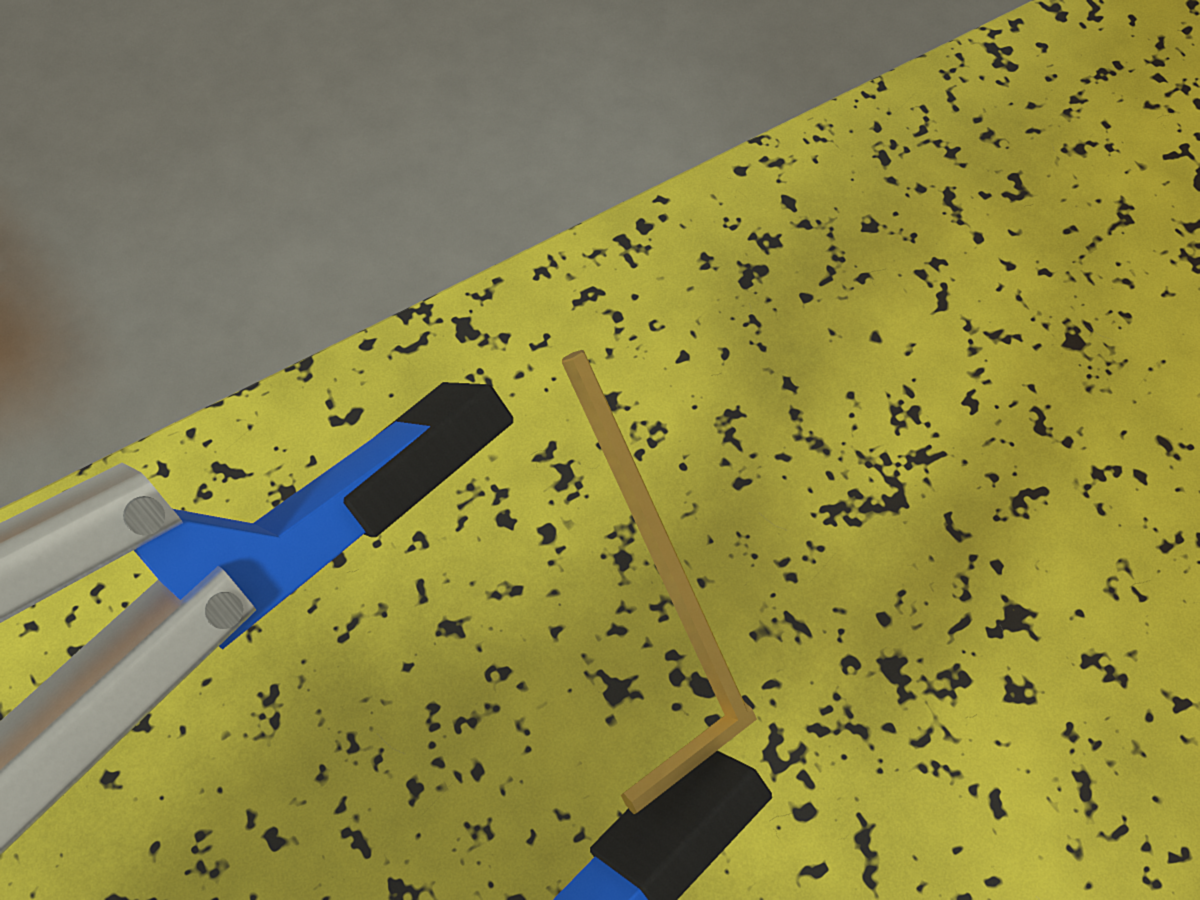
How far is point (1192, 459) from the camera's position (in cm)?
48.0

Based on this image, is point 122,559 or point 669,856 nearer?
point 669,856

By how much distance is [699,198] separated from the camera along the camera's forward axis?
532 mm

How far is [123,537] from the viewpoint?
0.489ft

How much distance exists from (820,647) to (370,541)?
167mm

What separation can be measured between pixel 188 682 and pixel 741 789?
0.296 m

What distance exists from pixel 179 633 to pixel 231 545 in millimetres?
12

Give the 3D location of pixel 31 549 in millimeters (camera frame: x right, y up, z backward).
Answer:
(-65, -11, -144)

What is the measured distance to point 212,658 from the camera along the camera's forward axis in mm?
443

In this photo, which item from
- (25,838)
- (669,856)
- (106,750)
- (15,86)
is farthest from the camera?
(15,86)

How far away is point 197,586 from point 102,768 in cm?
30.9

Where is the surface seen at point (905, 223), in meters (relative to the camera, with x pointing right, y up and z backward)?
(0.128, 0.095, -0.527)

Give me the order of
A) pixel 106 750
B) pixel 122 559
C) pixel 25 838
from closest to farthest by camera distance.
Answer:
pixel 106 750, pixel 25 838, pixel 122 559

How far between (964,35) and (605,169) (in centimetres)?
101.9

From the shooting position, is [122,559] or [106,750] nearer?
[106,750]

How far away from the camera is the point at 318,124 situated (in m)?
1.595

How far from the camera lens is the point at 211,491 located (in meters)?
0.471

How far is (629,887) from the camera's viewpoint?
19.1 cm

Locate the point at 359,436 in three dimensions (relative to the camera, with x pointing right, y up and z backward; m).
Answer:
(-0.092, 0.005, -0.482)

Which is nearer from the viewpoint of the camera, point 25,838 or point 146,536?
point 146,536

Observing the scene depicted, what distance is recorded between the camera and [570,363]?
185 millimetres

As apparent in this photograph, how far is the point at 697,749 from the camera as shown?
199 mm
